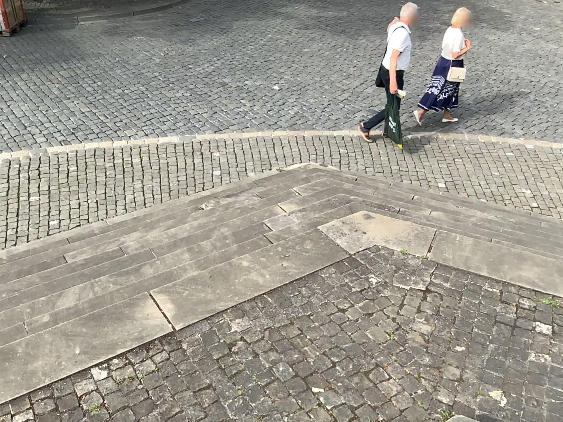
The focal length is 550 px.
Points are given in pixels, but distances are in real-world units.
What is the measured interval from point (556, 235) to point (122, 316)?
10.6ft

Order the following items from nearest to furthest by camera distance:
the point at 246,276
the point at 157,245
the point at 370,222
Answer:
the point at 246,276
the point at 370,222
the point at 157,245

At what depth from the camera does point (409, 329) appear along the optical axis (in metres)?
2.81

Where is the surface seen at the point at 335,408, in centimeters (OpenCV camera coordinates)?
(24, 87, 239)

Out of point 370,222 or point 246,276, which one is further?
point 370,222

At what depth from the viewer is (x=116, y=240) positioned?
468 cm

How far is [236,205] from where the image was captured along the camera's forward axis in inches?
196

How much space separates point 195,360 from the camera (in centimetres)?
261

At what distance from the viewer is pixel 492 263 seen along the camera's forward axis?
10.7 feet

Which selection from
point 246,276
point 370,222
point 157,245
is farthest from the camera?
point 157,245

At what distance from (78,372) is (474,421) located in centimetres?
177

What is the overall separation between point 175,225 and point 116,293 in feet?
5.07

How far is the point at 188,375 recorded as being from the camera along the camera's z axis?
2535mm

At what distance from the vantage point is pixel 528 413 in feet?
7.81

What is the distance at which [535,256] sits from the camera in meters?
3.43

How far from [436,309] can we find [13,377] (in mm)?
2130

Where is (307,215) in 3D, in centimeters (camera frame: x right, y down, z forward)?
(20, 3, 417)

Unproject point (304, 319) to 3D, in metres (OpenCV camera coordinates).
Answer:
(0.12, 0.57, 2.86)

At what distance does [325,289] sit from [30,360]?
1558 mm

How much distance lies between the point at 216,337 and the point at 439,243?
61.7 inches

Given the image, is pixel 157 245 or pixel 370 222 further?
pixel 157 245

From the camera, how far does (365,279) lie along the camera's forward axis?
3161 mm
